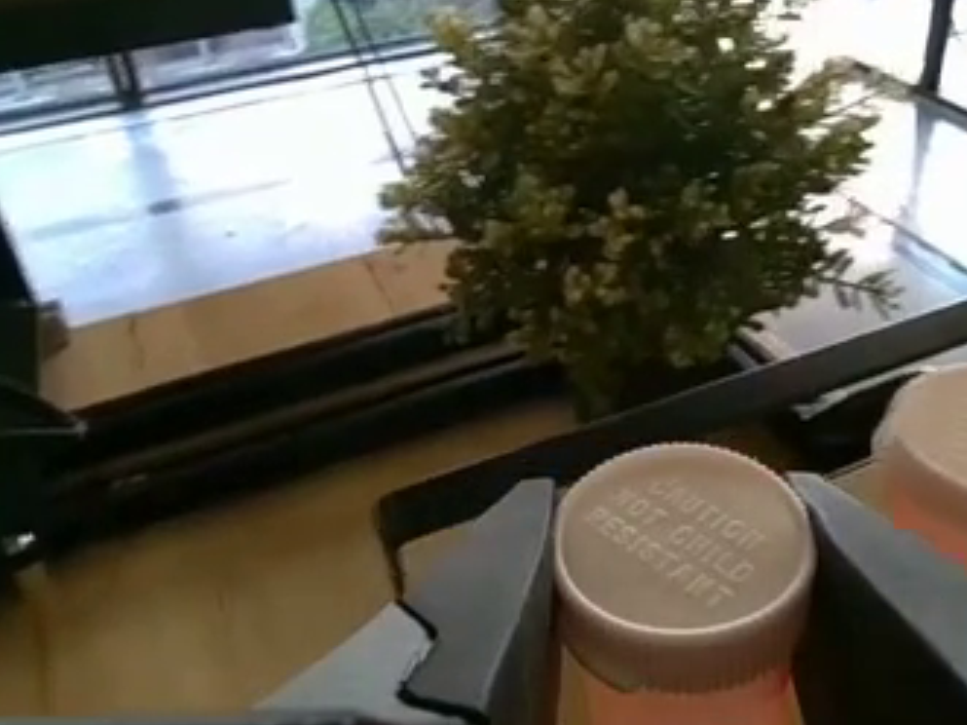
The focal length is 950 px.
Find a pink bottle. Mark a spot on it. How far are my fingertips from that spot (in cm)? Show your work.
Where the fingertips would meet: at (678, 513), depth ≈ 10.9 cm
Pink bottle: at (679, 527), depth ≈ 9.3 cm
Forward = object depth - fingertip depth = 9.3 - 10.9 = -1.6 cm
Right of the fingertips ≈ -0.1 cm
Down from the fingertips ≈ -0.1 cm
Distance = √(forward² + right² + down²) = √((-1.6)² + (-0.1)² + (-0.1)²) = 1.6 cm
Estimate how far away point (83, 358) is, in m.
0.496
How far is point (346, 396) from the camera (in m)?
0.450
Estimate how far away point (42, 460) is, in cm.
39.3
